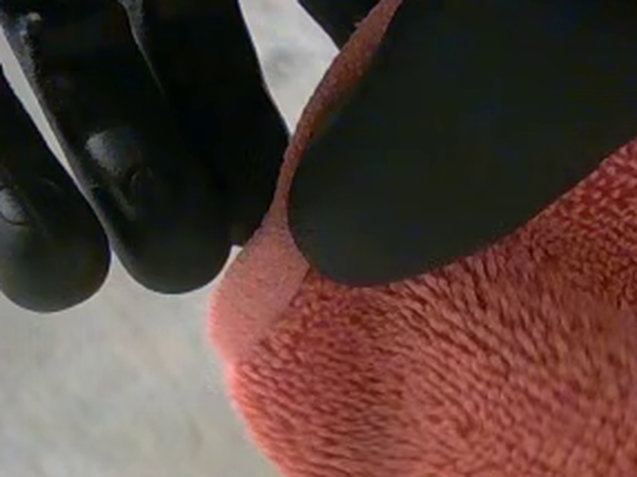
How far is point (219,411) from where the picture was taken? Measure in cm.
68.4 cm

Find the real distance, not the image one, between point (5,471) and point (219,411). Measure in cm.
22.2 cm

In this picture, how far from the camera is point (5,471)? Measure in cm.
75.2 cm

